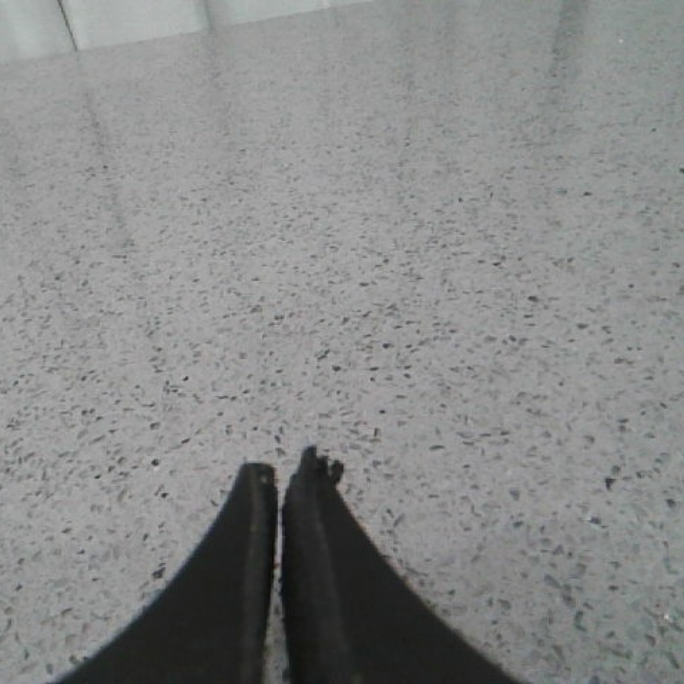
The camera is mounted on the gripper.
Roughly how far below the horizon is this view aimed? about 38°
